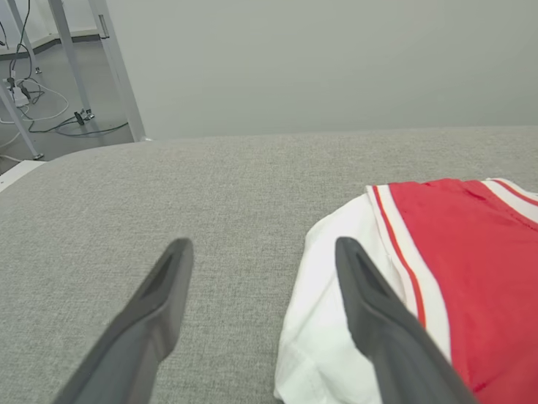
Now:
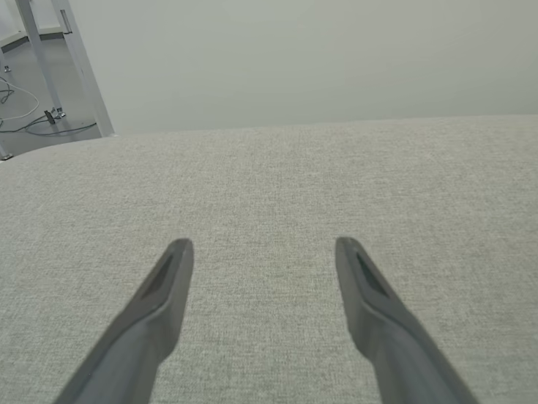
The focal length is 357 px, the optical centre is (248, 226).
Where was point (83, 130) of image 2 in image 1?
[111, 132]
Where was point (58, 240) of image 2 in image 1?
[105, 244]
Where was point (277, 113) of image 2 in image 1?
[309, 118]
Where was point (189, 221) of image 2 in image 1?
[235, 229]
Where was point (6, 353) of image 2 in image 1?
[60, 357]
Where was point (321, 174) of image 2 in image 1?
[367, 184]
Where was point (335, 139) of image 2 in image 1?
[378, 148]
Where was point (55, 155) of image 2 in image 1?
[96, 159]
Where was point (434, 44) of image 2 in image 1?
[474, 51]
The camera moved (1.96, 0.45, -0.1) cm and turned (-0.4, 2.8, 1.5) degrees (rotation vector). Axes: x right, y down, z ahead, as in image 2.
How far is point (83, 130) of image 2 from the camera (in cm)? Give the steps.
In image 1: (111, 132)
Lens distortion: small
With the camera's turn undone = (111, 132) rotated by (0.4, -2.8, -1.5) degrees = (88, 131)
Disparity in x = 88 - 83 = 5 px, too small to triangulate
Depth ≈ 134.7 cm
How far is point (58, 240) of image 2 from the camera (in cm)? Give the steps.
In image 1: (105, 244)
Lens distortion: small
With the camera's turn undone = (105, 244) rotated by (0.4, -2.8, -1.5) degrees = (85, 246)
Disparity in x = 85 - 58 = 27 px
Pixels from centre = 85 - 248 = -163 px
Depth = (focal length * move right - pixels from centre * move ahead) / disparity = (357 * 1.96 - (-163) * (-0.1)) / 27 = (699.72 - 16.3) / 27 = 683.42 / 27 = 25.3 cm
